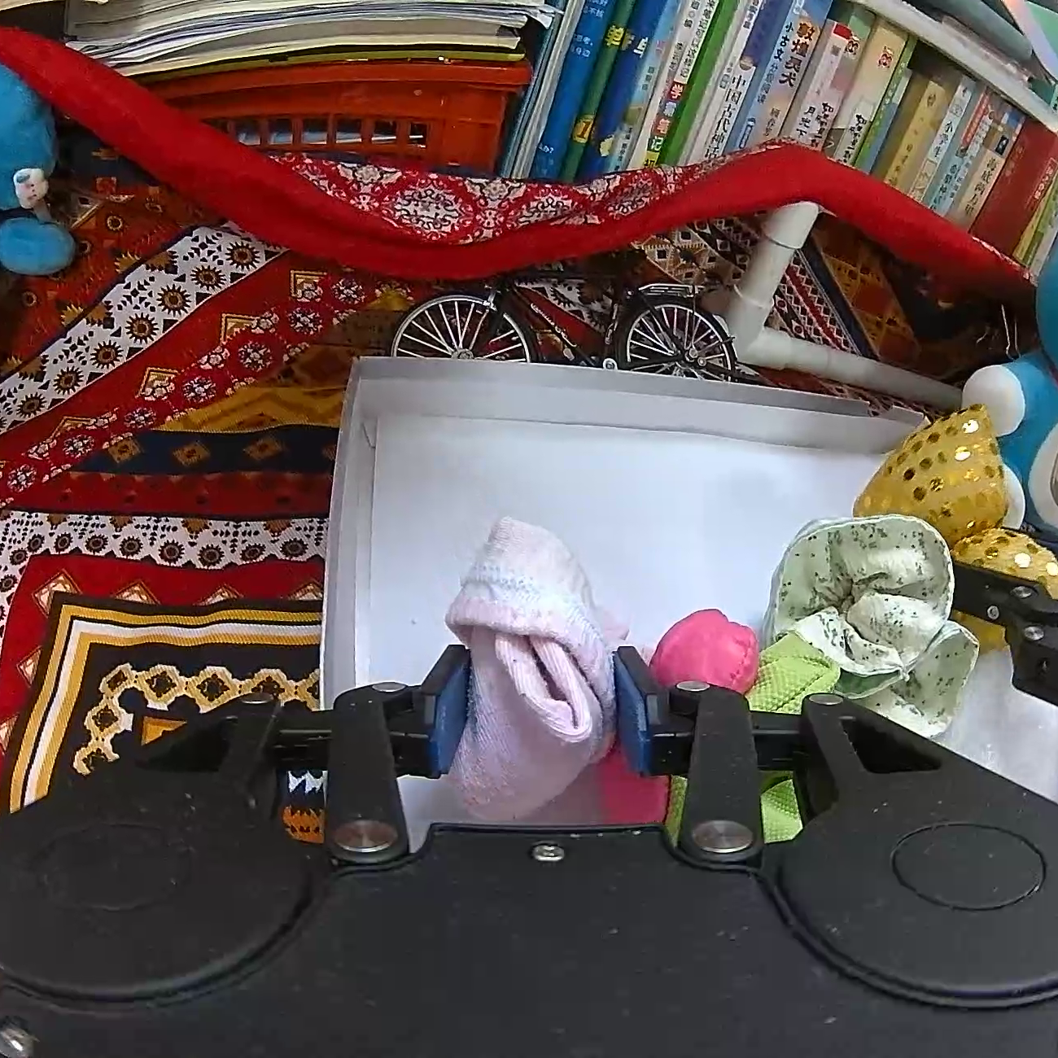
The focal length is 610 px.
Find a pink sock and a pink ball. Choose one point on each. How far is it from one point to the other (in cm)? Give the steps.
Pink sock: at (527, 650), depth ≈ 13.0 cm
Pink ball: at (701, 655), depth ≈ 14.9 cm
Gap across the image ≈ 4.4 cm
Depth gap = 14.9 − 13.0 = 1.9 cm
Straight-line distance = √(gap across the image² + depth gap²) = √(4.4² + 1.9²) = 4.8 cm
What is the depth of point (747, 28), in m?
0.22
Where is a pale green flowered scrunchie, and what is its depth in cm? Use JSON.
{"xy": [868, 601], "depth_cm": 18.8}
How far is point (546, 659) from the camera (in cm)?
12.7
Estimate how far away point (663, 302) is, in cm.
29.9
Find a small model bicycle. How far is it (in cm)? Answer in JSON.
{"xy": [676, 337], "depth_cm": 29.9}
